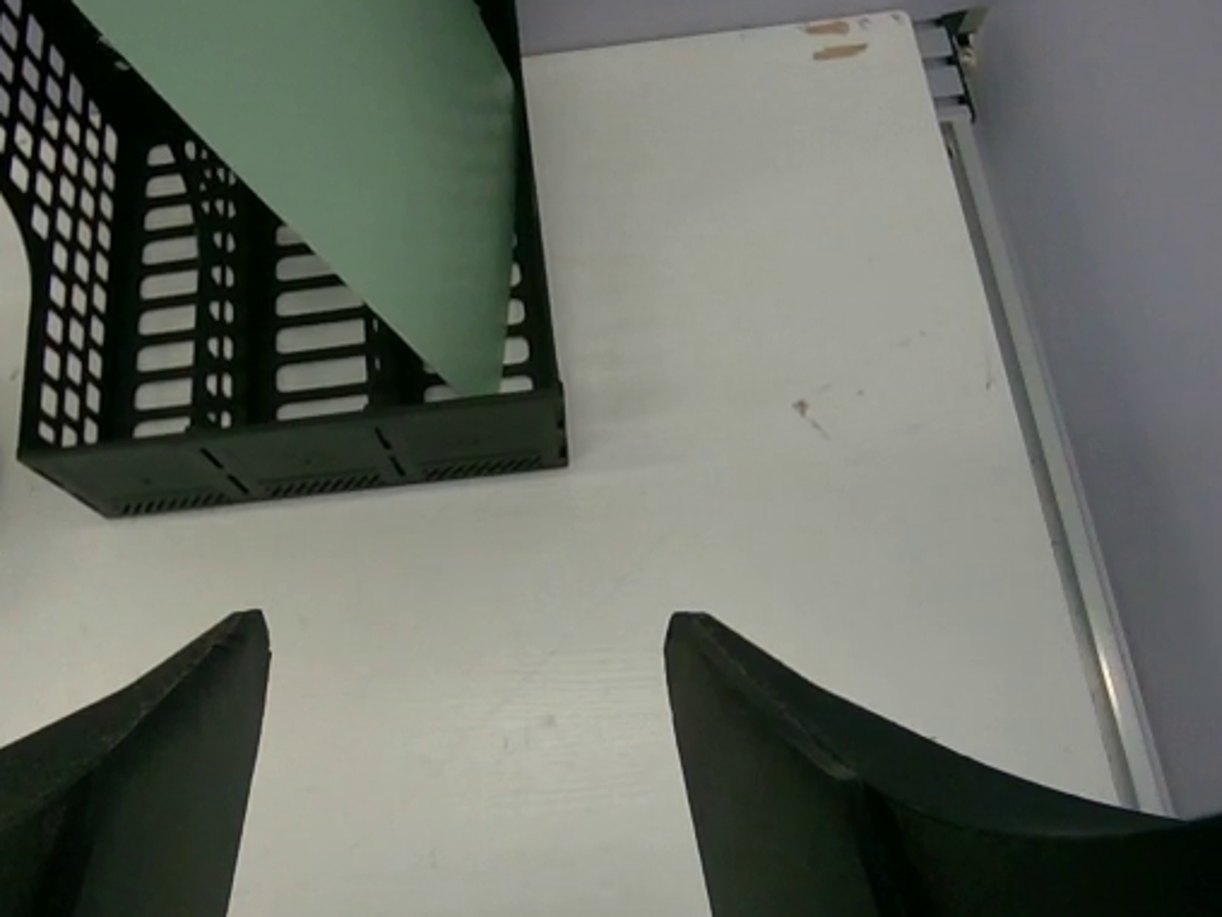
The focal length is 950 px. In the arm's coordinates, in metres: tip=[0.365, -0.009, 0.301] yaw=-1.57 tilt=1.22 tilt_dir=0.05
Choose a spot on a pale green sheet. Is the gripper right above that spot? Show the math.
Pale green sheet: at (311, 39)
Where the gripper would land: (555, 790)
Gap right in the image ≈ -0.068 m
Gap up in the image ≈ 0.244 m
Image right, in the arm's axes = (cos(yaw), sin(yaw)) = (cos(-1.57), sin(-1.57)) = (0.001, -1.000)
Image up, in the arm's axes = (-sin(yaw), cos(yaw)) = (1.000, 0.001)
Move = gap right * image right + gap up * image up = -0.068 * (0.001, -1.000) + 0.244 * (1.000, 0.001) = (0.244, 0.068) m
Target = tip + move = (0.365, -0.009) + (0.244, 0.068) = (0.609, 0.059) m
Length of the move = sqrt(0.244^2 + 0.068^2) = 0.253 m
Lined up (within 0.02 m)? 0.253 >= 0.02, so no
